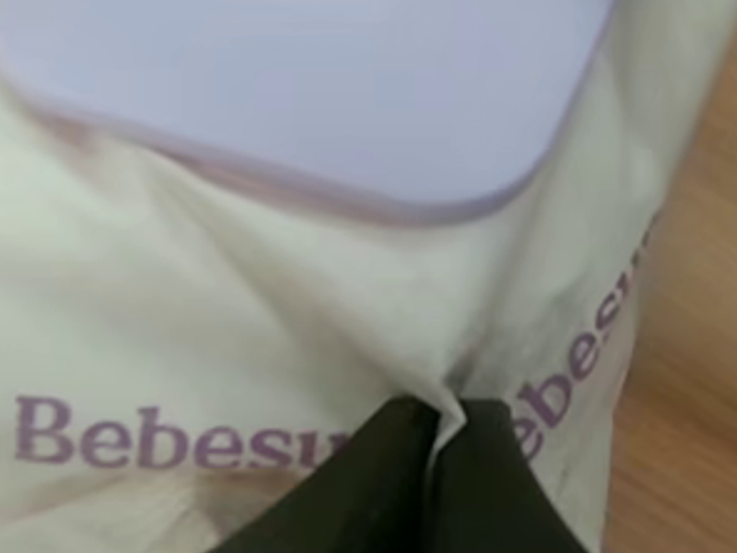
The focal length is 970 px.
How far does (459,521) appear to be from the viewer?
0.290 feet

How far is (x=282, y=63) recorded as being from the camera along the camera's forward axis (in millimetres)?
121

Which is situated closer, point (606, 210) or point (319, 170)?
point (319, 170)

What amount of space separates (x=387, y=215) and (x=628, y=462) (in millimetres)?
88

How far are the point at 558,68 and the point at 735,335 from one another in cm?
9.4

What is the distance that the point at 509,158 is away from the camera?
0.115 metres

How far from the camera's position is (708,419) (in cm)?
18.3

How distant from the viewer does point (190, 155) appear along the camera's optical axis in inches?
4.66

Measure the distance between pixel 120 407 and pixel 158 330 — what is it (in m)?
0.010

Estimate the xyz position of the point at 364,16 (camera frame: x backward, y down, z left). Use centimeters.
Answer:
(-12.3, -3.3, 0.0)

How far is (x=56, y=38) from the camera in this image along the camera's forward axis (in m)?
0.124

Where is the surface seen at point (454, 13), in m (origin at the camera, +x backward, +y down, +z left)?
(-0.124, -0.034, -0.011)

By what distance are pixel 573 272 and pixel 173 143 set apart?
5.5 centimetres

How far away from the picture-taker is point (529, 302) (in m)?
0.129

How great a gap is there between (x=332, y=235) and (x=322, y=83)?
1.9cm

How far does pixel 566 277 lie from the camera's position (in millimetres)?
132

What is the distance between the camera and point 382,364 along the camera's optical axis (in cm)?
12.0

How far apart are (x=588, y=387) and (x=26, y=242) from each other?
0.254ft

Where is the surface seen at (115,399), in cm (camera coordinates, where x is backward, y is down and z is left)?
(-12.5, 1.4, 3.0)
